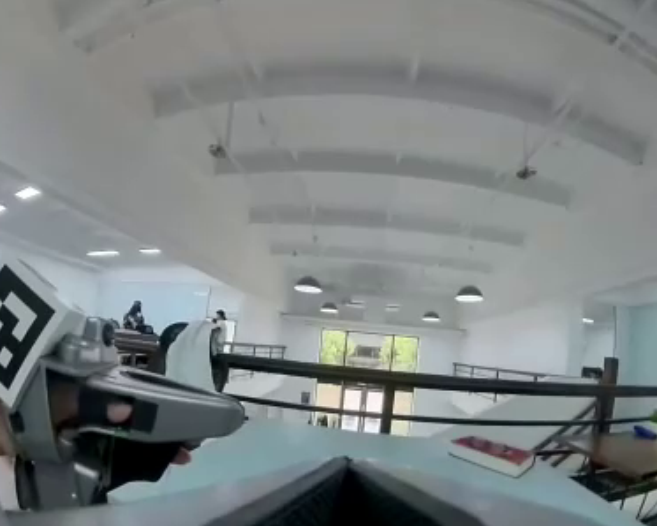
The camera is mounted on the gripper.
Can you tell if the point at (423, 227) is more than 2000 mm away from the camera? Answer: Yes.
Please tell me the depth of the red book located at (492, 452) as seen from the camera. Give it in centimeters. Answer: I'd estimate 63.1 cm.
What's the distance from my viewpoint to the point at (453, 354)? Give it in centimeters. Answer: I'd estimate 603.1 cm.
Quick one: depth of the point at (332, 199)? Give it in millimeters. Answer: It's roughly 4924 mm from the lens.
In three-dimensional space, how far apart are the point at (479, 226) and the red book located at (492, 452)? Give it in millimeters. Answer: roughly 5108 mm
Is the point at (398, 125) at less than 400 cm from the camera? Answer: Yes.
